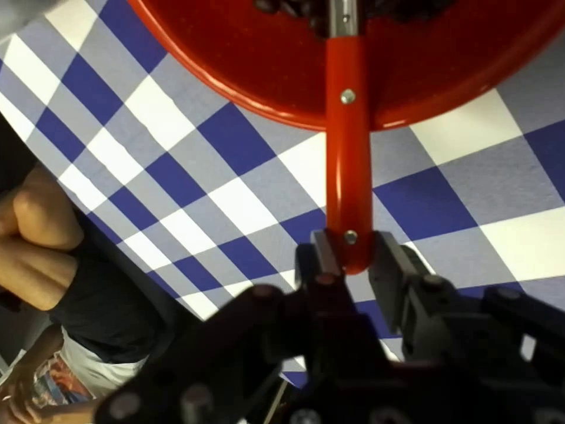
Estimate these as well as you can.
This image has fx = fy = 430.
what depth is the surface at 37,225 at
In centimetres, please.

101.6

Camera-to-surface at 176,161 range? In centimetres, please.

31.3

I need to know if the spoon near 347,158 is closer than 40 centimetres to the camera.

yes

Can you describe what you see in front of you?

I see a red bowl with dark contents and a red-handled utensil over a blue-and-white checked cloth, with my gripper at the handle and a seated person partly visible at the side.

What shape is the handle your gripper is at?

It is long and narrow with a rounded end.

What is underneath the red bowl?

A checked cloth

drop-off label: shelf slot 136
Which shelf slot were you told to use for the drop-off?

Slot 136

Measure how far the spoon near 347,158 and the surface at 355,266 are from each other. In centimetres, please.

4.0

